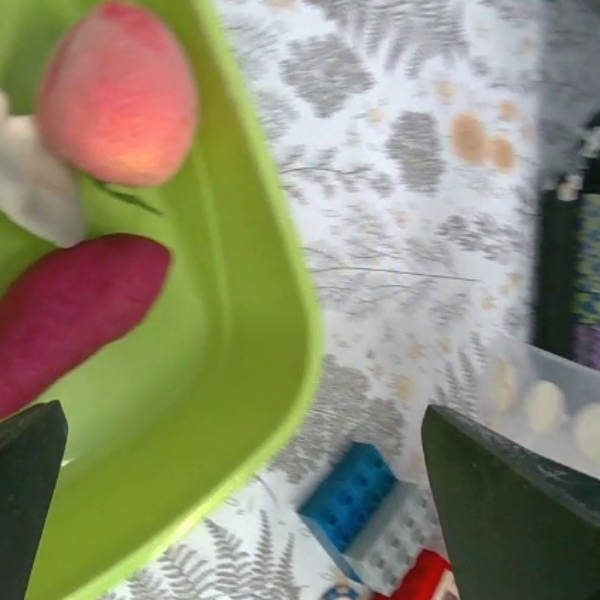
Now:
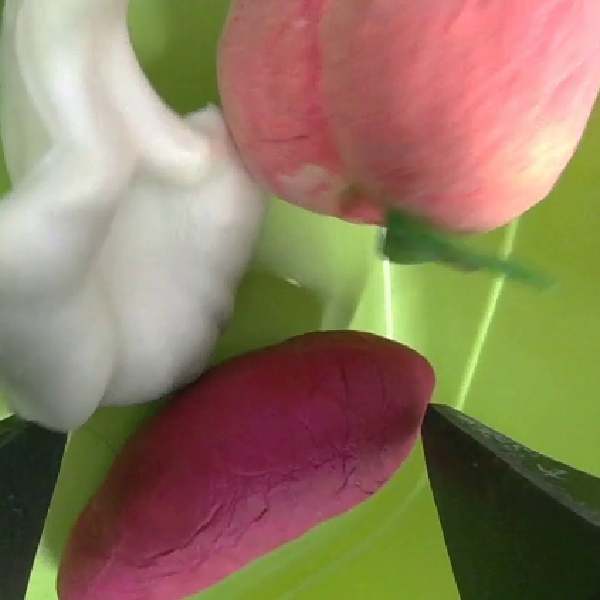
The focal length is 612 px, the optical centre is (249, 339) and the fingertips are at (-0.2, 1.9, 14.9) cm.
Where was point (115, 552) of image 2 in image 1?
out of view
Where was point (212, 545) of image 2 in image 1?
[48, 345]
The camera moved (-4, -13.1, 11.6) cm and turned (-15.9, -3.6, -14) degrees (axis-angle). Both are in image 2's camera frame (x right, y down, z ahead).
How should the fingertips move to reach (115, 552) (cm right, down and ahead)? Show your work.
Match in image 1: out of view, so can't triangulate
Depth by eye ≈ 13.2 cm
Right of the camera = (x - centre x) × depth / focal length = (115 - 249) × 13.2 / 612 = -2.9 cm
Down from the camera = (y - centre y) × depth / focal length = (552 - 339) × 13.2 / 612 = 4.6 cm
From the fingertips = (right, down, depth) - fingertips = (-2.9, 4.6, 13.2) - (-0.2, 1.9, 14.9) = (-2.7, 2.7, -1.7) cm
Is that point where the fingertips would close? maybe
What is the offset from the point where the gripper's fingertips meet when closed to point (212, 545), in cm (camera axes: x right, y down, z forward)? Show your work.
Match in image 1: (48, 345)
Lens distortion: small
Without the rotation = (48, 345) rotated by (15.9, 3.6, 14) degrees = (107, 128)
Disparity in y = 128 - 545 = -417 px
Pixels from centre = 128 - 339 = -211 px
Depth = (focal length × move down - pixels from centre × move ahead) / disparity = (612 × (-13.1) - (-211) × 11.6) / (-417) = (-8017.2 - (-2447.6)) / (-417) = -5569.6 / (-417) = 13.4 cm
Right of the camera = (x - centre x) × depth / focal length = (212 - 249) × 13.4 / 612 = -0.8 cm
Down from the camera = (y - centre y) × depth / focal length = (545 - 339) × 13.4 / 612 = 4.5 cm
From the fingertips = (right, down, depth) - fingertips = (-0.8, 4.5, 13.4) - (-0.2, 1.9, 14.9) = (-0.6, 2.6, -1.5) cm
Is that point where the fingertips would close? maybe
